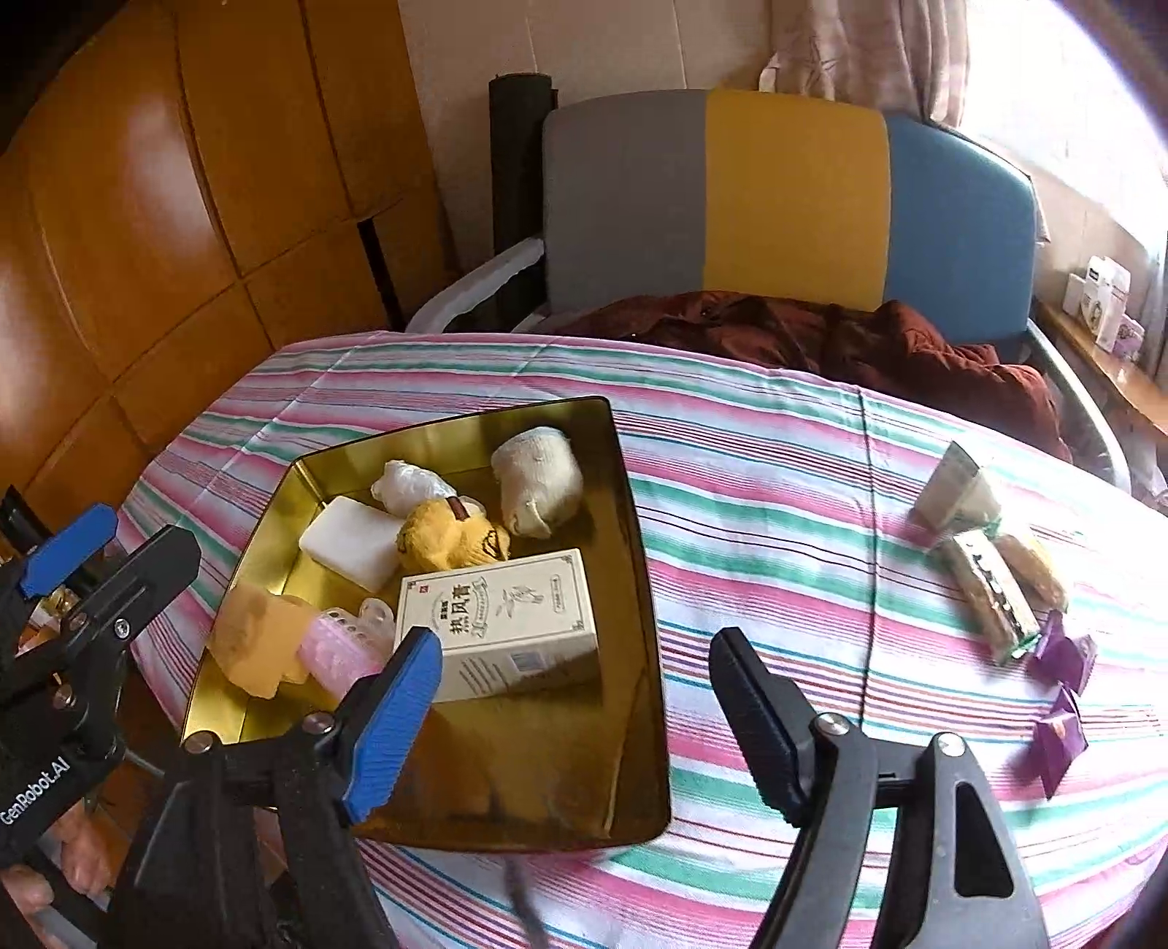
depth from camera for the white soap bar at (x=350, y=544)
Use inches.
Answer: 11.9 inches
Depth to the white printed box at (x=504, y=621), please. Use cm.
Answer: 20.2 centimetres
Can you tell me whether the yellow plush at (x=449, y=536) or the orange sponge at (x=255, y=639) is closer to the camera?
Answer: the orange sponge
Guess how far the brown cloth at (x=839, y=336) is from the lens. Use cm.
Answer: 62.3 centimetres
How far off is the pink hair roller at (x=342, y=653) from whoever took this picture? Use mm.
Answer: 217 millimetres
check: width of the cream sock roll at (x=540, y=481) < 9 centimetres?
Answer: yes
